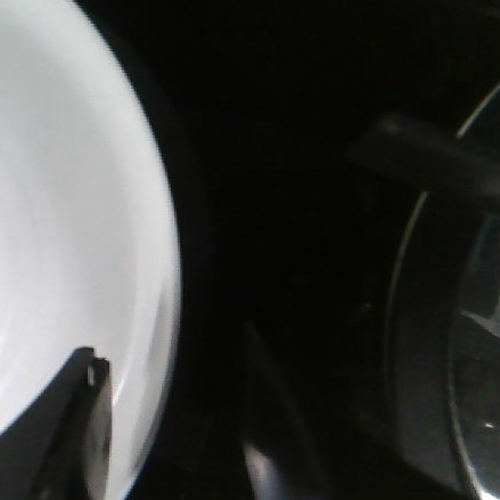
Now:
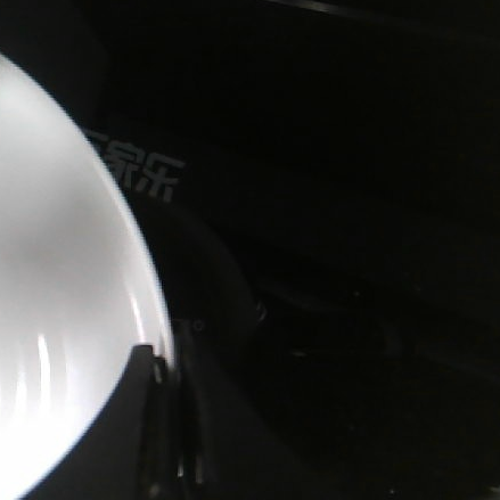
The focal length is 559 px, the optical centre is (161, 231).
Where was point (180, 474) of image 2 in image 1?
on the gripper
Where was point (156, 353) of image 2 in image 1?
on the gripper
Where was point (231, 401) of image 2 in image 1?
on the gripper
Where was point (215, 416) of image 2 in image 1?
on the gripper
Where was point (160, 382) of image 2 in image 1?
on the gripper
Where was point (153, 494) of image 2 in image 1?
on the gripper
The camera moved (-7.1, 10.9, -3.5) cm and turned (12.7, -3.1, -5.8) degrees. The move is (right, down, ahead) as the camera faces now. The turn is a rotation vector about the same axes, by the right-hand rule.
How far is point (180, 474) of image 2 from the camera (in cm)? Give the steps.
Same point in image 1: it moves with the camera, so can't triangulate
Depth by eye ≈ 10.2 cm
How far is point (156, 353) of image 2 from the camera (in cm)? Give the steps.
Same point in image 1: it moves with the camera, so can't triangulate
Depth by eye ≈ 11.0 cm
